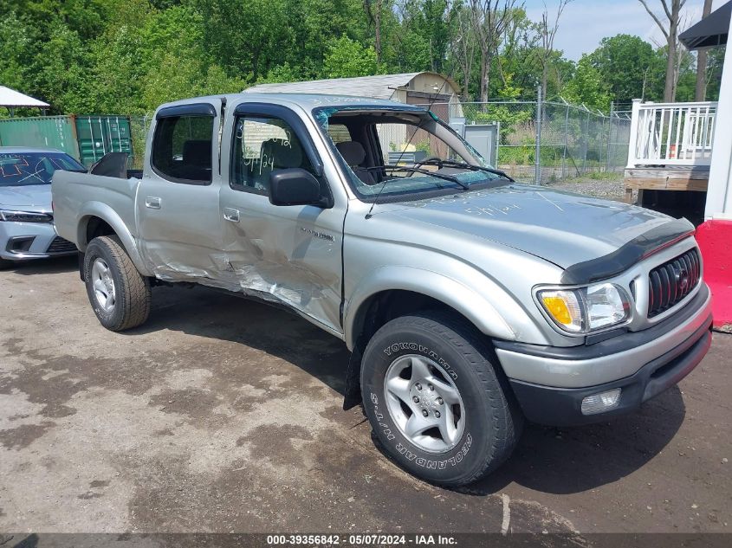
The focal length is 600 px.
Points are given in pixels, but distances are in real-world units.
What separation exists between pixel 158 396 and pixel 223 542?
1.73 m

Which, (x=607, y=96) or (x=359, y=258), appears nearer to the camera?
(x=359, y=258)

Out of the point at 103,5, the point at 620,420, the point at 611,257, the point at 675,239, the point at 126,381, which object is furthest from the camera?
the point at 103,5

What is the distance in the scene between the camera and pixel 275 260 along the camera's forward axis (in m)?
3.89

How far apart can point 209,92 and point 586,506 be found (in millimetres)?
23693

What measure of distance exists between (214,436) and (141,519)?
808 millimetres

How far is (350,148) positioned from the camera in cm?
422

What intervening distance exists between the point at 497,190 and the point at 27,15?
1534 inches

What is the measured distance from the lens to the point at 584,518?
2.87 meters

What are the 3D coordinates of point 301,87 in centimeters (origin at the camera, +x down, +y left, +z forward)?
(-703, 244, 2245)

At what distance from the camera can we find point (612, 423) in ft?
12.4

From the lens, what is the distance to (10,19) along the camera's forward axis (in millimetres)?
28922

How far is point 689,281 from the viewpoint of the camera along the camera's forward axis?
3.22 m

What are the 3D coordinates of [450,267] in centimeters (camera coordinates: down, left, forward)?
(-3, -40, 283)

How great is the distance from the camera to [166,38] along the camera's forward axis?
3434 cm

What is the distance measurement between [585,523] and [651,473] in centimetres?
65

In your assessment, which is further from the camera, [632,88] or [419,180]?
[632,88]

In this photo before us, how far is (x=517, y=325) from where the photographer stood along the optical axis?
8.52 ft

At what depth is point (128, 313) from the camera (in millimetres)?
5289

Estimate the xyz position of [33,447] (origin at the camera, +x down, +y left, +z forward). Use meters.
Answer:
(1.04, 2.00, 3.59)

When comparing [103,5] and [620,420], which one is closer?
[620,420]

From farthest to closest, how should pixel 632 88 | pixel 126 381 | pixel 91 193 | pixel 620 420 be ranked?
pixel 632 88, pixel 91 193, pixel 126 381, pixel 620 420

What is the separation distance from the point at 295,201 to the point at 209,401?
1.68m
